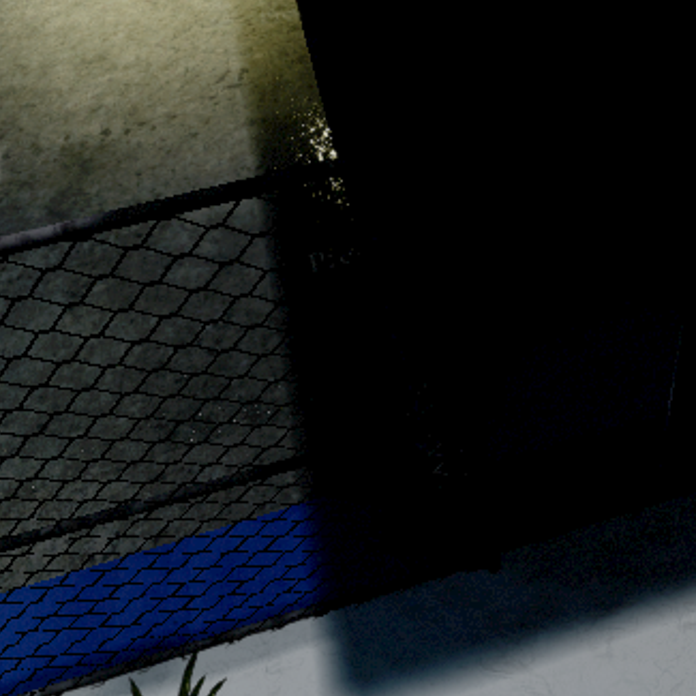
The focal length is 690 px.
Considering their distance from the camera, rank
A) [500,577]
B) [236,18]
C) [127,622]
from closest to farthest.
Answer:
[500,577], [127,622], [236,18]

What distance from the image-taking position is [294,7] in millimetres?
5513

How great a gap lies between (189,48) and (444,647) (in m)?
4.73

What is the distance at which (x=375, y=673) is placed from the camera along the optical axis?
114 inches

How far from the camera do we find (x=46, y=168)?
197 inches

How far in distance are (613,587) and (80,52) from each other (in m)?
5.48

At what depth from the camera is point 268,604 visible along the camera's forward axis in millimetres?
2882

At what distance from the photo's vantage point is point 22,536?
2335mm

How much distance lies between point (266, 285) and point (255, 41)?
242cm

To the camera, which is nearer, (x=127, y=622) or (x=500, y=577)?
(x=500, y=577)

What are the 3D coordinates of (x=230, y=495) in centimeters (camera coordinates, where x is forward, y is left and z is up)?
(355, 53, -66)

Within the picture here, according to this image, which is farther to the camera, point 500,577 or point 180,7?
point 180,7

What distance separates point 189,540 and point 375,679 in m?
1.08

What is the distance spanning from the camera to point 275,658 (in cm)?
303

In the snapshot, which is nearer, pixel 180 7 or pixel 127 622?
pixel 127 622

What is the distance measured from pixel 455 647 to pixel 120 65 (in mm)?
4851

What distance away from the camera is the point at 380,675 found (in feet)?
9.46

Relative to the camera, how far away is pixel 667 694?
2577 mm

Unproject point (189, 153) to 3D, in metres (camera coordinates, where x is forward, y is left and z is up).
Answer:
(4.85, 1.09, 1.41)

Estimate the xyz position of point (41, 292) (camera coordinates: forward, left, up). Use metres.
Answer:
(4.46, 1.83, 0.39)

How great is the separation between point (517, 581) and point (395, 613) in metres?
0.52

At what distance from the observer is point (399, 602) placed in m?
3.04

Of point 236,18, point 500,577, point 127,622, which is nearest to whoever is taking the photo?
point 500,577
